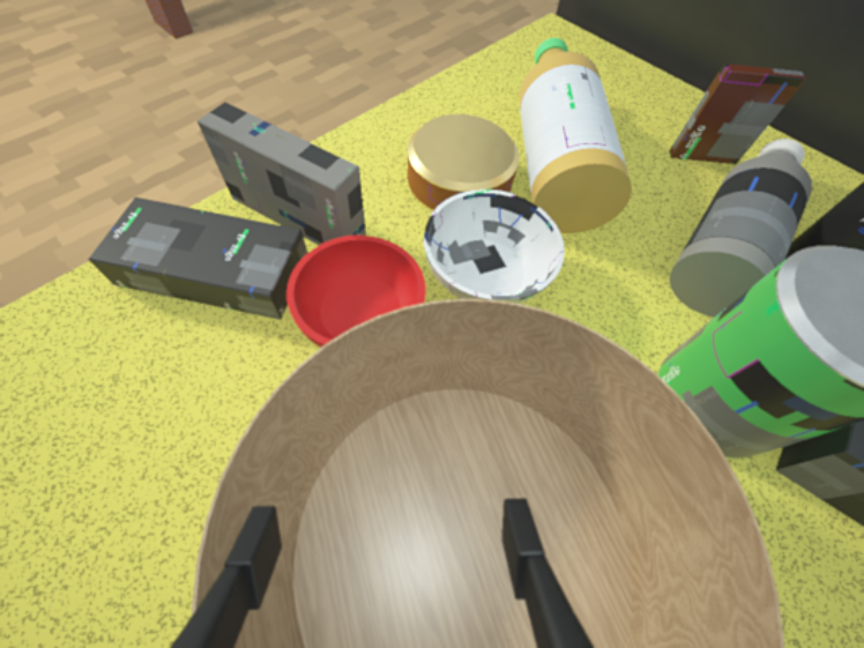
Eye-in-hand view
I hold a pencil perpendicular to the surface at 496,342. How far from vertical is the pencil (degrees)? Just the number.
80
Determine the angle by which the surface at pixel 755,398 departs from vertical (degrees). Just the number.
0
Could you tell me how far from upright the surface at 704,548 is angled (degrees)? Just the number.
10
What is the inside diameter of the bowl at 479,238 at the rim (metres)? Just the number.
0.084
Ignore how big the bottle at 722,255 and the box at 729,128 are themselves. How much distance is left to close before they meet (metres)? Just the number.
0.014
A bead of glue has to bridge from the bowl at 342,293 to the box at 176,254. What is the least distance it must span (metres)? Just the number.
0.008
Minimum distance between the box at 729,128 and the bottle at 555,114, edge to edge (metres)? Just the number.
0.074
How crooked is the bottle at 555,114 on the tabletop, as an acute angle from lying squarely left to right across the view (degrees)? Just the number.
89
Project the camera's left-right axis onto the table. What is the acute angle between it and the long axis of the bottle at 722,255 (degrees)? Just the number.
53
